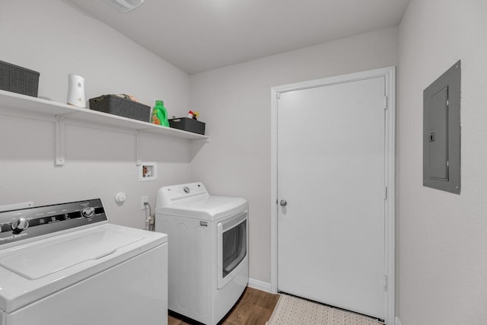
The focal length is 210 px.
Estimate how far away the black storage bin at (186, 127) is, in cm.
218.0
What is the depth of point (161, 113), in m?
1.986
